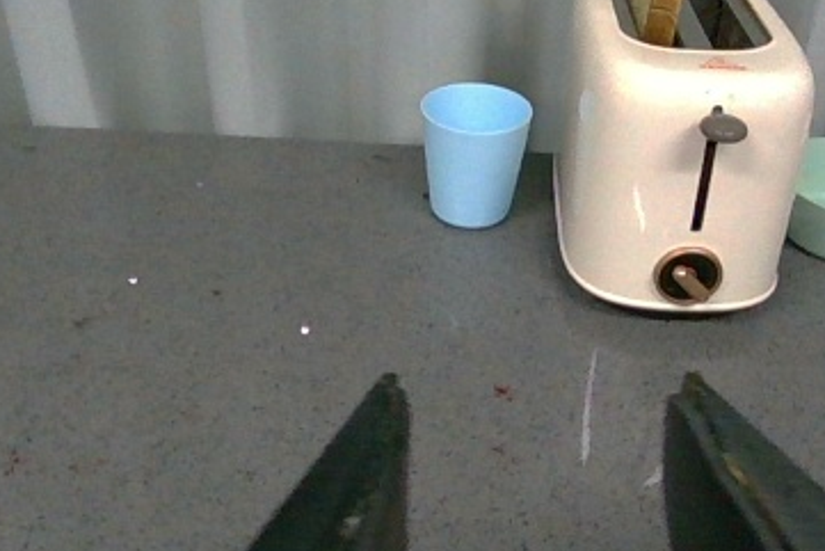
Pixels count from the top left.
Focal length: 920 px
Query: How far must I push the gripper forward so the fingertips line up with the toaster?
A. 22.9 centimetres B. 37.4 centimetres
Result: B
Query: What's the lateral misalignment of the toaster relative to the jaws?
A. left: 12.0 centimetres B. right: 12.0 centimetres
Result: B
